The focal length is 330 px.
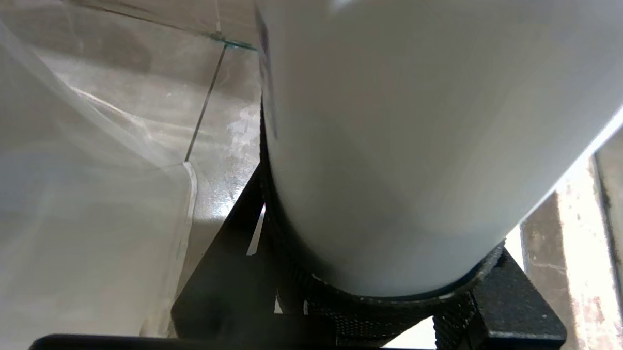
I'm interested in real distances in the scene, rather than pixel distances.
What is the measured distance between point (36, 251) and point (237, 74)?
244 millimetres

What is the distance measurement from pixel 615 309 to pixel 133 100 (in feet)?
1.535

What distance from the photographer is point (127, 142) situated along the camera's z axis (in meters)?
0.318

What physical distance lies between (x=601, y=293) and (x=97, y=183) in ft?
1.437

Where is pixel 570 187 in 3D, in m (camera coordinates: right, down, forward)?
(0.244, 0.011, 0.306)

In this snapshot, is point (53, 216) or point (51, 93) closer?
point (53, 216)

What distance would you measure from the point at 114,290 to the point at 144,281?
0.022m

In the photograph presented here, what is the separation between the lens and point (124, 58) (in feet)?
1.160

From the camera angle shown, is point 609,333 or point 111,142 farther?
point 111,142

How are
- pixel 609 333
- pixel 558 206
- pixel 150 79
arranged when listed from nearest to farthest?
pixel 609 333, pixel 558 206, pixel 150 79

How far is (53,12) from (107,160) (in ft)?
0.614

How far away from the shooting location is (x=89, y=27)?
1.177 ft

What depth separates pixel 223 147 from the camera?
335 millimetres

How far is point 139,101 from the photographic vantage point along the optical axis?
337 millimetres

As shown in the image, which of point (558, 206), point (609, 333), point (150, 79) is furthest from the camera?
point (150, 79)

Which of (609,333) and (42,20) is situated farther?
(42,20)

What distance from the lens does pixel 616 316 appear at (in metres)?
0.258

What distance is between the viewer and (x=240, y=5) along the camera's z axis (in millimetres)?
342

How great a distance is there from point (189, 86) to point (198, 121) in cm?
4.3

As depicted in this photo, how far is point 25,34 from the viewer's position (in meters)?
0.341

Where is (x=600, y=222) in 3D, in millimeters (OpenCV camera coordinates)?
(259, 43, 289)

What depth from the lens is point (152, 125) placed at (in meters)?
0.329

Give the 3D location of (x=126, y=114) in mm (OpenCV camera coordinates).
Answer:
(-181, -59, 329)
